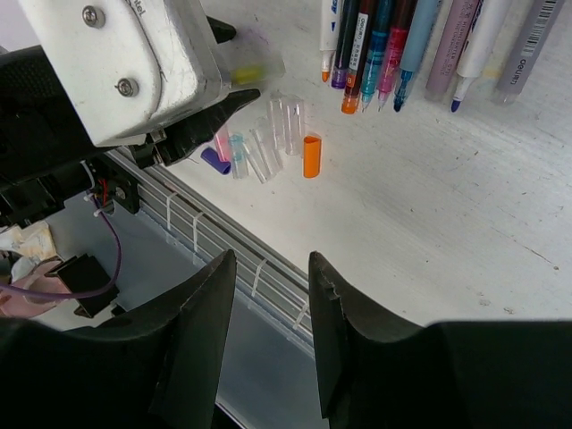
Along the gripper's pointing direction, the solid orange cap located at [313, 142] lies ahead of the fingertips by 12.5 cm.
Ignoring sideways offset, the white barcode label located at [542, 18] is ahead of the fingertips along the gripper's axis by 8.7 cm.
The solid orange cap located at [313, 142] lies to the gripper's right.
